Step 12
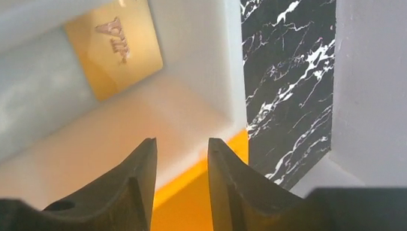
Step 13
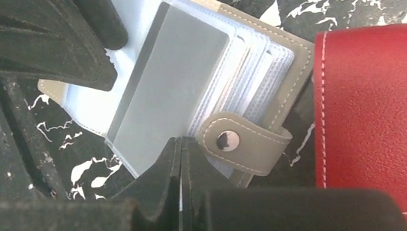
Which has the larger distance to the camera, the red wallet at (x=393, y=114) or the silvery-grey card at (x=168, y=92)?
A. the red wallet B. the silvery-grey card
B
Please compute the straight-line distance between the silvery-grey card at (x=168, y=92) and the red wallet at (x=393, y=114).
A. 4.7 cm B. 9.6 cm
B
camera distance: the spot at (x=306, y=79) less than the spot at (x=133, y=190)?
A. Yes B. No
B
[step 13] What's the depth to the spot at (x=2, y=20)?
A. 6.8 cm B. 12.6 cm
B
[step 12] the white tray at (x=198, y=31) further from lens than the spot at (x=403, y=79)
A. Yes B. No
B
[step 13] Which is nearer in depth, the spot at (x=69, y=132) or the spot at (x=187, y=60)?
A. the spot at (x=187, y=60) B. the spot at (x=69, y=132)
A
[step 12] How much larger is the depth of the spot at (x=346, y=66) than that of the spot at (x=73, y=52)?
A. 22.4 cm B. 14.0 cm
A
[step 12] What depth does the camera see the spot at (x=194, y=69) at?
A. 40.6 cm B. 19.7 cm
B
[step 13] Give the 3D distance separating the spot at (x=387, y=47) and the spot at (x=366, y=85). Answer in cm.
1.5 cm.
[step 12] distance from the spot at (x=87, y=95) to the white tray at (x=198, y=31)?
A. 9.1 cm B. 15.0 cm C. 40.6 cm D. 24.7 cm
A
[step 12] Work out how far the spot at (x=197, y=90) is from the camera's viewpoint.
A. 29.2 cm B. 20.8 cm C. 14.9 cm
B
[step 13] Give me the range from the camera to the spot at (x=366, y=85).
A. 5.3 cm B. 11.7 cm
B
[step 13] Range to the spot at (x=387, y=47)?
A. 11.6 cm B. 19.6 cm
A
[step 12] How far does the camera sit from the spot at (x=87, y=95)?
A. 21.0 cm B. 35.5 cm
A
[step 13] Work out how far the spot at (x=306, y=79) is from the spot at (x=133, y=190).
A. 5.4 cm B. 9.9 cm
B
